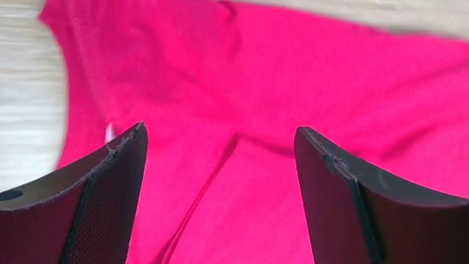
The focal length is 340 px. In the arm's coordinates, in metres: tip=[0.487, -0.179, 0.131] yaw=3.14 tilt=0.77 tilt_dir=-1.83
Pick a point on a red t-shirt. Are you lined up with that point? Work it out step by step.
Red t-shirt: at (221, 76)
Where the gripper would land if lowered vertically: (189, 95)
Gap right in the image ≈ 0.025 m
Gap up in the image ≈ 0.014 m
Image right, in the arm's axes = (cos(yaw), sin(yaw)) = (cos(3.14), sin(3.14)) = (-1.000, 0.002)
Image up, in the arm's axes = (-sin(yaw), cos(yaw)) = (-0.002, -1.000)
Move = gap right · image right + gap up · image up = 0.025 · (-1.000, 0.002) + 0.014 · (-0.002, -1.000) = (-0.025, -0.014) m
Target = tip + move = (0.487, -0.179) + (-0.025, -0.014) = (0.462, -0.193) m
Length of the move = √((-0.025)² + (-0.014)²) = 0.029 m
Lined up (within 0.02 m)? 0.029 ≥ 0.02, so no
